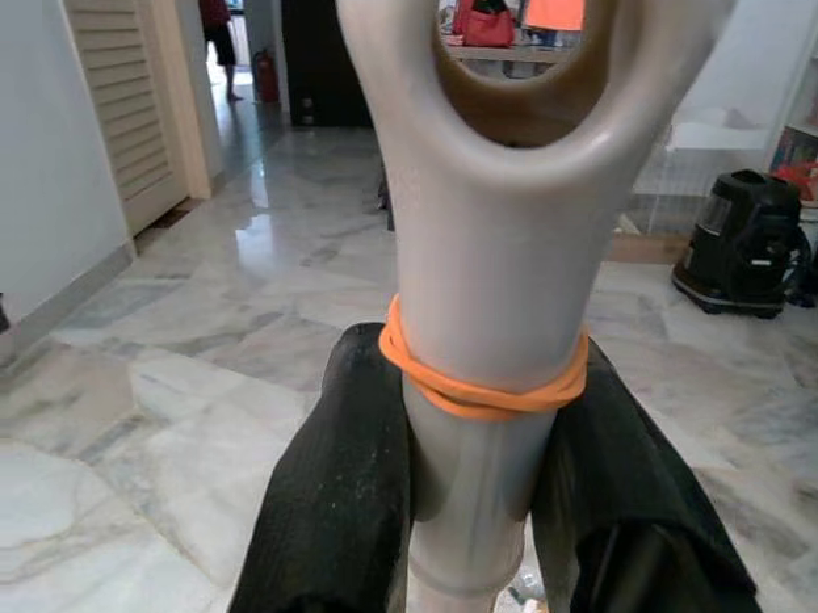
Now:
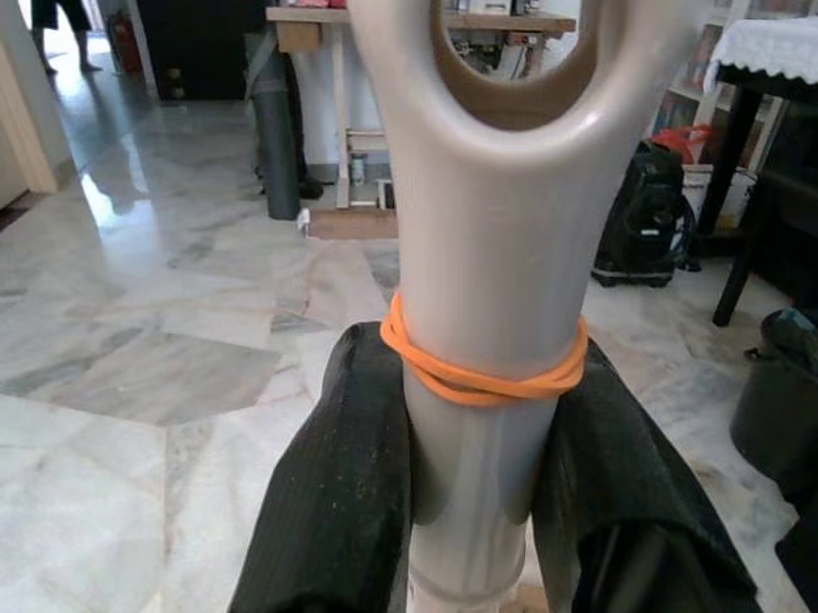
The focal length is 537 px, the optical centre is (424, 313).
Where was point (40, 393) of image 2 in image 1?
[204, 355]
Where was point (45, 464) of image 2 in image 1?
[210, 410]
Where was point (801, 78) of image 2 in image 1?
out of view
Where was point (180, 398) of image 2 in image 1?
[315, 371]
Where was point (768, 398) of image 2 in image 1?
out of view
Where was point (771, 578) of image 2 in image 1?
out of view
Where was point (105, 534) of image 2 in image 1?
[258, 469]
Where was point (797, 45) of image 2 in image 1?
out of view
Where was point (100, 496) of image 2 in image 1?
[253, 440]
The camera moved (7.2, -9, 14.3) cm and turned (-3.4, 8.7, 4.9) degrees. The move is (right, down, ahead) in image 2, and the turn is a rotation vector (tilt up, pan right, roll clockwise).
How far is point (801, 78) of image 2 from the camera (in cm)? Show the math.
In image 1: out of view, so can't triangulate
Depth by eye ≈ 131.4 cm
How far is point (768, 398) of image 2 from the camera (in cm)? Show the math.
In image 1: out of view, so can't triangulate
Depth by eye ≈ 105.1 cm
